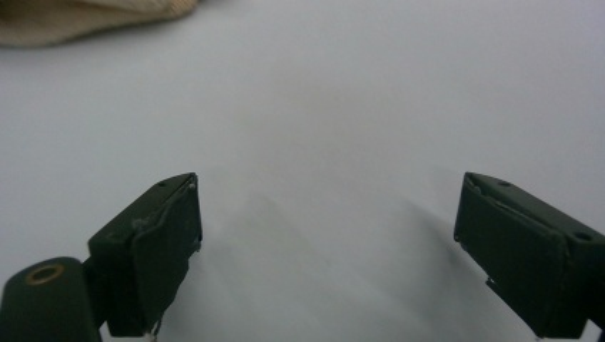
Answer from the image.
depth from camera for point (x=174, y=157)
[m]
0.124 meters.
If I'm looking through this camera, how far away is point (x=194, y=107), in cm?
13.7 centimeters.
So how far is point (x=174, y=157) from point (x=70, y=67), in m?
0.080 meters.
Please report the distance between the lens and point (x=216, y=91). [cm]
14.1 centimeters.
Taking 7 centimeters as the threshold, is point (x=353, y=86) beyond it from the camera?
Yes.
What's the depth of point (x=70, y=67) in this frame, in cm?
15.0 centimeters.
